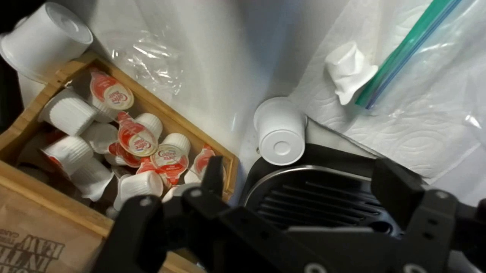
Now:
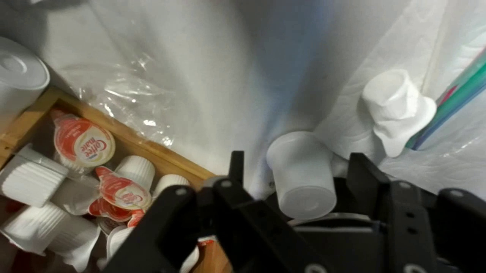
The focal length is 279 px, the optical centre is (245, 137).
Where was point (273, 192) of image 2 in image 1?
[259, 155]
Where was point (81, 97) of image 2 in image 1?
[113, 58]
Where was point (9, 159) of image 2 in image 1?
[59, 90]
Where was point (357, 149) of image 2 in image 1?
[326, 112]
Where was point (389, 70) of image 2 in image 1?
[344, 44]
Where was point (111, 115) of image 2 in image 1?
[133, 77]
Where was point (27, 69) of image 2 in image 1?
[78, 30]
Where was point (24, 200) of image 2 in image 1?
[63, 126]
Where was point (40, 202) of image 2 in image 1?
[74, 130]
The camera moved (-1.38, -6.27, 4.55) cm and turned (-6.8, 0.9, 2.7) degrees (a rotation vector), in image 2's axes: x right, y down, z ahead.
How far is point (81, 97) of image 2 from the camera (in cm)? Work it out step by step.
Same point in image 1: (113, 58)
Lens distortion: small
Corrected for the turn = (113, 58) rotated by (6.8, -0.9, -2.7) degrees = (97, 27)
Parallax in y = 27 - 97 = -70 px
Pixels from centre = 27 - 137 = -110 px
Depth = (focal length * move down - pixels from centre * move ahead) / parallax = (279 * (-6.27) - (-110) * 4.55) / (-70) = (-1749.33 - (-500.5)) / (-70) = -1248.83 / (-70) = 17.8 cm
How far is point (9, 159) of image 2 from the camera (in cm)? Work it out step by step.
Same point in image 1: (59, 90)
Lens distortion: small
Corrected for the turn = (59, 90) rotated by (6.8, -0.9, -2.7) degrees = (45, 64)
Parallax in y = 64 - 159 = -95 px
Pixels from centre = 64 - 137 = -73 px
Depth = (focal length * move down - pixels from centre * move ahead) / parallax = (279 * (-6.27) - (-73) * 4.55) / (-95) = (-1749.33 - (-332.15)) / (-95) = -1417.18 / (-95) = 14.9 cm
